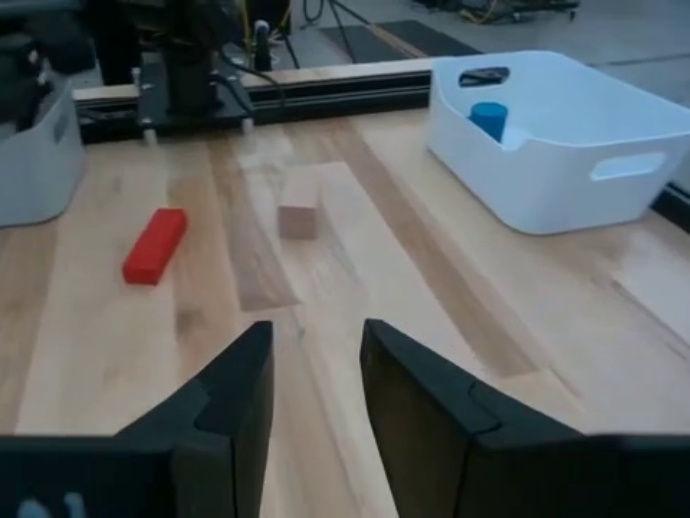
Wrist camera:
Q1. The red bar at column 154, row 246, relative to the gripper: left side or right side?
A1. left

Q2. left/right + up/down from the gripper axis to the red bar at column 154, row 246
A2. left by 0.102 m, down by 0.054 m

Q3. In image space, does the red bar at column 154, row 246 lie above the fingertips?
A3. yes

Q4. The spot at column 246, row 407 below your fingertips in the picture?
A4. yes

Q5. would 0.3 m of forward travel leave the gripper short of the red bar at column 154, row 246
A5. no

